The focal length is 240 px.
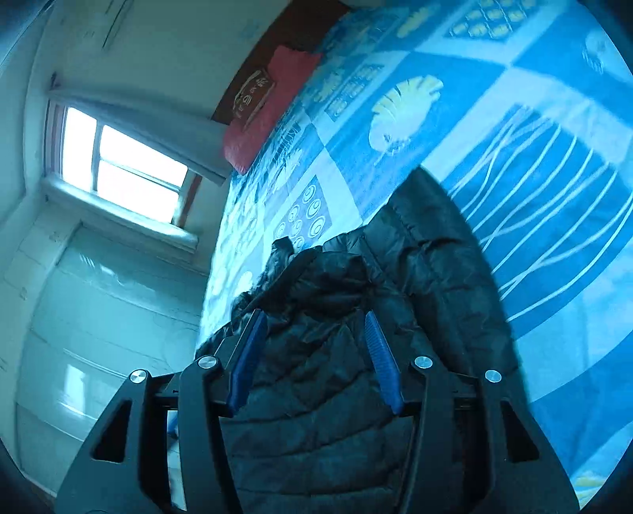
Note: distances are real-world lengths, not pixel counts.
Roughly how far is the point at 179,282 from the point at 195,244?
0.541 meters

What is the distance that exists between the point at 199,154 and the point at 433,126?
173.8 centimetres

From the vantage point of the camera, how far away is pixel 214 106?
135.6 centimetres

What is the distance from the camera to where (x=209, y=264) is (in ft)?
8.173

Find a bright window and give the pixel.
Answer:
(124, 161)

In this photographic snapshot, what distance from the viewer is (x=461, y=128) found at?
17.3 centimetres

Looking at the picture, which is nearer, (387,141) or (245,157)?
(387,141)

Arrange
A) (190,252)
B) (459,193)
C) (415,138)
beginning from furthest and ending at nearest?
1. (190,252)
2. (415,138)
3. (459,193)

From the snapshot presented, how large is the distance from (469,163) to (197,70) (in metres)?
1.802

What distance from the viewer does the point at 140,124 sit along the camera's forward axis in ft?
3.990

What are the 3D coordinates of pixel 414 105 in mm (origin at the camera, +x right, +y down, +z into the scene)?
(119, -184, 238)

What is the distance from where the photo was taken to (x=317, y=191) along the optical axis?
382mm

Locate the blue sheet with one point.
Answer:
[553, 178]

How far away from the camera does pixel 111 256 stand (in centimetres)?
187.9

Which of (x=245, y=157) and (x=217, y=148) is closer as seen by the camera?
(x=245, y=157)

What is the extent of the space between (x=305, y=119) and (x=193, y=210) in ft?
5.741

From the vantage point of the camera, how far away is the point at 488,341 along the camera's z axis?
3.76 inches

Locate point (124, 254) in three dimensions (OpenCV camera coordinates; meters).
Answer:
(-2.074, -0.023, 2.010)

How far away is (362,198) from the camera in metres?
0.275
